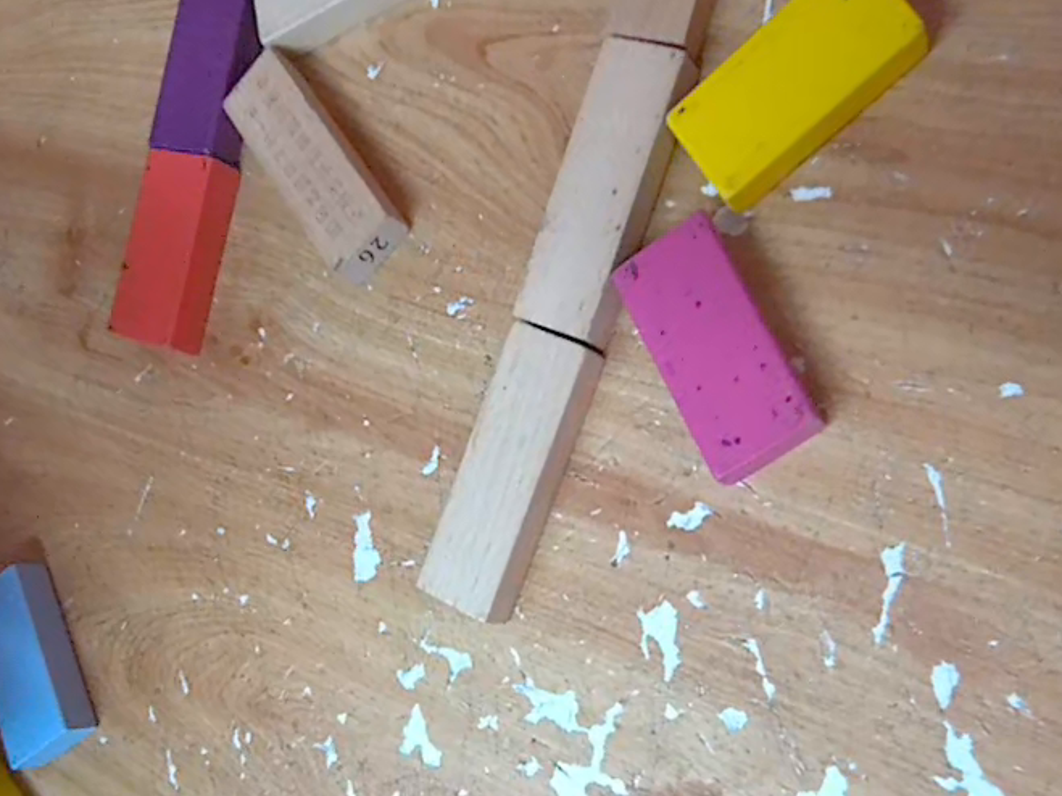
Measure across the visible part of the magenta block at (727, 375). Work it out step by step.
Actual span ~ 6.2 cm
Opposite edges: (654, 242), (774, 459)
Apparent span = sqrt((774 - 654)**2 + (459 - 242)**2) = 248 px
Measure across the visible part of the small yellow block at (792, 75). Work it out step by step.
Actual span ~ 3.3 cm
Opposite edges: (755, 32), (840, 129)
Apparent span = sqrt((840 - 755)**2 + (129 - 32)**2) = 129 px
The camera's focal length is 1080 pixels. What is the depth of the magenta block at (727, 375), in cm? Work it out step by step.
Distance from the camera = focal length * actual span / apparent span = 1080 * 6.2 / 248 = 27.0 cm
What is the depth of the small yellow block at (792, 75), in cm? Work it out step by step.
Distance from the camera = focal length * actual span / apparent span = 1080 * 3.3 / 129 = 27.6 cm
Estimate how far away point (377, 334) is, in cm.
33.8
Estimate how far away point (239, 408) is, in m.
0.36
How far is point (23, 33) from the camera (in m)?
0.42
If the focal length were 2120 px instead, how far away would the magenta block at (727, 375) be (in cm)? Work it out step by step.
Distance from the camera = focal length * actual span / apparent span = 2120 * 6.2 / 248 = 53.0 cm
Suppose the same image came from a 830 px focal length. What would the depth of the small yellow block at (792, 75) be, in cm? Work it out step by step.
Distance from the camera = focal length * actual span / apparent span = 830 * 3.3 / 129 = 21.2 cm
